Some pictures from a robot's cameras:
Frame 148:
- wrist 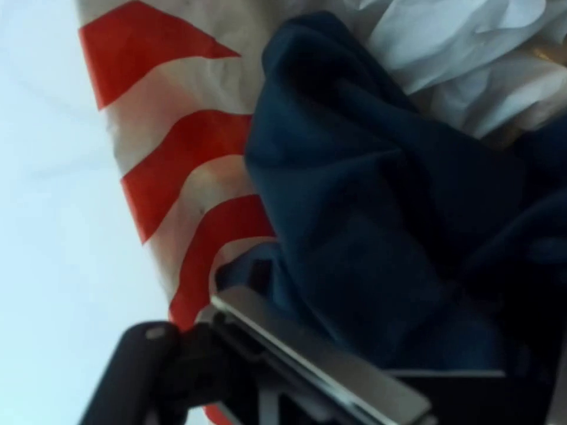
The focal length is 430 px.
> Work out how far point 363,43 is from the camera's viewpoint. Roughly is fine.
Approximately 15 centimeters
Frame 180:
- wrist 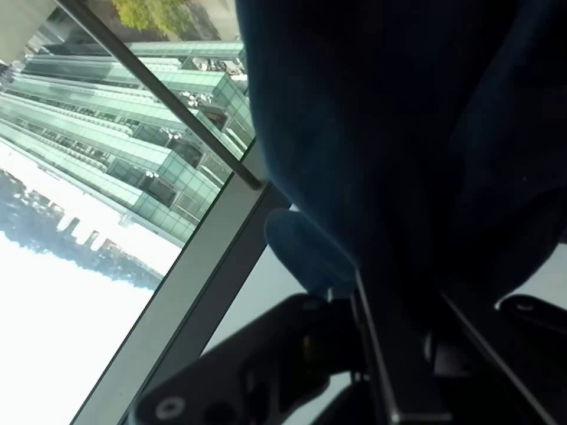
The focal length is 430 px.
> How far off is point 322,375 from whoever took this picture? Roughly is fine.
Approximately 12 centimeters
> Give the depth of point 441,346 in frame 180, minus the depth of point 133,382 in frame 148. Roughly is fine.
3 centimeters
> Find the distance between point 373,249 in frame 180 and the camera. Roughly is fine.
Approximately 14 centimeters
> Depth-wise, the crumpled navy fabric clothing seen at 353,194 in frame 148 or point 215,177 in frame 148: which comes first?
The crumpled navy fabric clothing seen at 353,194 in frame 148
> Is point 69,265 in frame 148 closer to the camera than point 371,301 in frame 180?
No
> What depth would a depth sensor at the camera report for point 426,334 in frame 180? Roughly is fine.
Approximately 13 centimeters
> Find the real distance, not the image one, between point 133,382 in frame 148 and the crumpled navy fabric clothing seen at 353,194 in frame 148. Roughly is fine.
Approximately 8 centimeters
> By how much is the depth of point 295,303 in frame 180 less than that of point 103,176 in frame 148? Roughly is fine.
14 centimeters
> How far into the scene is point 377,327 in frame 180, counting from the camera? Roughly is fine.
Approximately 10 centimeters
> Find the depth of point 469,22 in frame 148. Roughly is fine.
Approximately 13 centimeters
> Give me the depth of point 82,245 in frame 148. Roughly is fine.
Approximately 30 centimeters
